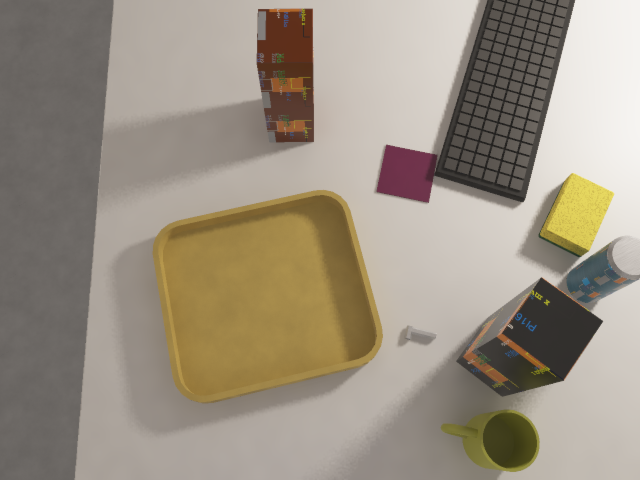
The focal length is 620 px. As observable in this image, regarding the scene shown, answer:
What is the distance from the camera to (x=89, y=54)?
2056 mm

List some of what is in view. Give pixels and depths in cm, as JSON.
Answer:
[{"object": "keyboard", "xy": [505, 96], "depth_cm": 92.1}, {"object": "box", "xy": [286, 73], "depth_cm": 74.2}]

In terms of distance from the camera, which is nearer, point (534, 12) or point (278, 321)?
point (278, 321)

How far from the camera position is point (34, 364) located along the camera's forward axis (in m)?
1.74

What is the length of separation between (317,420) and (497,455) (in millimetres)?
227

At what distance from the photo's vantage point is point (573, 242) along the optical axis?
834 mm

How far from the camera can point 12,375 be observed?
1.73m

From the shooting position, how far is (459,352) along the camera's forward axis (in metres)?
0.82

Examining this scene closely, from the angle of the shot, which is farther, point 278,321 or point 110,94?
point 110,94

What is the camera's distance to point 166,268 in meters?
0.85

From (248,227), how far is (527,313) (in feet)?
1.32

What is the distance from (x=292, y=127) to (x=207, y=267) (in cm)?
22.6

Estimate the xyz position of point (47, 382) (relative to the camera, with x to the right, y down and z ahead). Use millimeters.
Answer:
(-753, 394, 1726)

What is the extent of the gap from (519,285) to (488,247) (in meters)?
0.07

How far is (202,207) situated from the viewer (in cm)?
88.0

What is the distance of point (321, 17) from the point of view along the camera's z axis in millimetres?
979

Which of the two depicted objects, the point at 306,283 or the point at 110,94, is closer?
the point at 306,283

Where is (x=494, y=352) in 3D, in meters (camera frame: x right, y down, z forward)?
(0.188, 0.121, 0.673)
